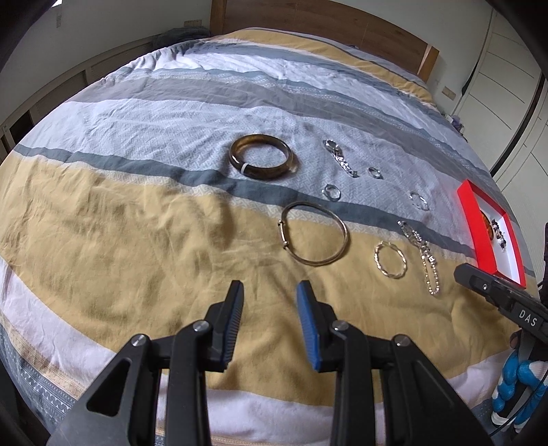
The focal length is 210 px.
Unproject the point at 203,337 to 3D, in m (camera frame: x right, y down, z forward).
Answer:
(-0.026, 0.041, 0.071)

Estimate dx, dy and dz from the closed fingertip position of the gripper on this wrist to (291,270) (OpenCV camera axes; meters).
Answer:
(0.016, -0.003, 0.035)

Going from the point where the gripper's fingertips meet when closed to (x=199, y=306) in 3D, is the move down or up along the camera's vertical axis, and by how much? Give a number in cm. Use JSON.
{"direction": "down", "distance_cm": 2.0}

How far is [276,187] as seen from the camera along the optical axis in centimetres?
21.5

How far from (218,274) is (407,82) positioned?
1.58m

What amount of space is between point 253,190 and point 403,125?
0.50m

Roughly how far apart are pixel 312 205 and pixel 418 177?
230 mm

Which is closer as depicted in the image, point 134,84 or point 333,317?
point 333,317

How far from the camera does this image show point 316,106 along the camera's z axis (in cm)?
35.6

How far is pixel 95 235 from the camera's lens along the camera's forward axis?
0.489ft

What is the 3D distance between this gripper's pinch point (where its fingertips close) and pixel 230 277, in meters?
0.04

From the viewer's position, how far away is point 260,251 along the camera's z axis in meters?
0.17

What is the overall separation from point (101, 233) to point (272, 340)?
0.18 m

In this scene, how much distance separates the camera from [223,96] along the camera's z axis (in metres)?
0.33

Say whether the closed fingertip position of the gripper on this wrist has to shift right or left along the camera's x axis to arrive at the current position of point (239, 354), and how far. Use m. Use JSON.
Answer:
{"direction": "left", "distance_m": 0.022}

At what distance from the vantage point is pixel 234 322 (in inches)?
3.36

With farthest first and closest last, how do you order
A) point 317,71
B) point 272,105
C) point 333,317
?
point 317,71, point 272,105, point 333,317

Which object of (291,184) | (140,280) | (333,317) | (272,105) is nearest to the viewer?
(333,317)

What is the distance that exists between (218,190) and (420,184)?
1.004 feet

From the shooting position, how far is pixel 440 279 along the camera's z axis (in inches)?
7.19

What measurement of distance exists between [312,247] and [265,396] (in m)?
0.13

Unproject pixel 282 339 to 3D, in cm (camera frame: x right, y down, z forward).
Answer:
(0.8, 7.5, 13.2)

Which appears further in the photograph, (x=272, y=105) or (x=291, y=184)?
(x=272, y=105)

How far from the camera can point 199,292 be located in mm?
145

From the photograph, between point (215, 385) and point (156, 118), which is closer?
point (215, 385)

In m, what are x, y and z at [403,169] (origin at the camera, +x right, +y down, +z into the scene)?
(0.217, -0.101, 0.286)

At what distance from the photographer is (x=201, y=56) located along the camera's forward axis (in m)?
0.57
